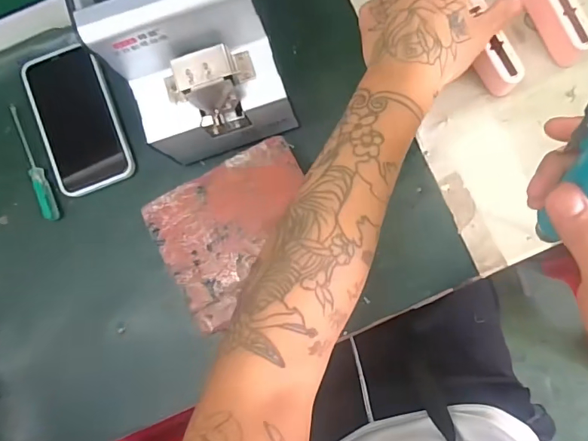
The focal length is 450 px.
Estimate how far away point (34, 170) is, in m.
0.44
